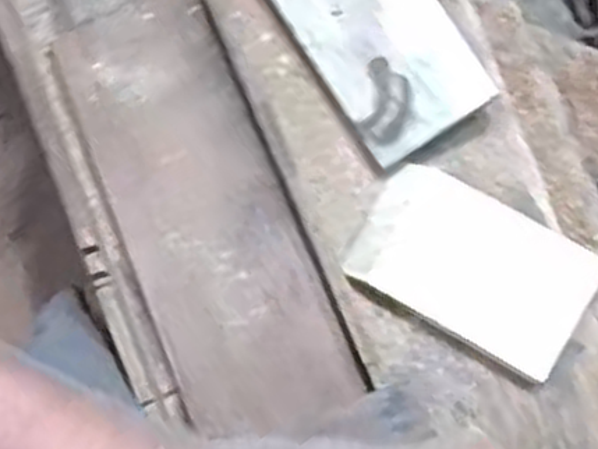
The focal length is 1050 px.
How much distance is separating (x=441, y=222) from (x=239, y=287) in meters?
0.176

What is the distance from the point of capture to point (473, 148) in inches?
34.12

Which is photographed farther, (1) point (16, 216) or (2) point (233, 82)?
(1) point (16, 216)

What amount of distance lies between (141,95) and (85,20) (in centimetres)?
8.5

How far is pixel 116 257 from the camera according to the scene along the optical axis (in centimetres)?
77.4

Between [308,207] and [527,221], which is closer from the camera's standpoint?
[308,207]

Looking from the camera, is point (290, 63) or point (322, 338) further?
point (290, 63)

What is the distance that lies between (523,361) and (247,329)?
21.1 centimetres

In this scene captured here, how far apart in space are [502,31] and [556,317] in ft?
0.845

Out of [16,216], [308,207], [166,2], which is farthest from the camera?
[16,216]

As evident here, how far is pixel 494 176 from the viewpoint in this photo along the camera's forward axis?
2.829ft

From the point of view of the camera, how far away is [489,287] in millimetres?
825

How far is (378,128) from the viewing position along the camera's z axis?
0.840m

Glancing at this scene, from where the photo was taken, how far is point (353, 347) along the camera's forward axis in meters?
0.747

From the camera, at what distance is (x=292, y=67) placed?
2.890 ft

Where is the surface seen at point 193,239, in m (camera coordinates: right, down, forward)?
(-0.079, 0.011, 0.784)

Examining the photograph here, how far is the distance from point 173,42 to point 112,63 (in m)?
0.052

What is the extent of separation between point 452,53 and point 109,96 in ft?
0.898

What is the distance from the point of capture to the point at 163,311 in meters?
0.777

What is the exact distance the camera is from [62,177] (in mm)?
761

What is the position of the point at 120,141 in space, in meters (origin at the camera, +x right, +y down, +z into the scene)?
(-0.138, -0.064, 0.804)

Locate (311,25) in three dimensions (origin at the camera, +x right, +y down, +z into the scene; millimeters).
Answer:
(10, -163, 858)

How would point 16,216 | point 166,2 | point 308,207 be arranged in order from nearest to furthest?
point 308,207 → point 166,2 → point 16,216
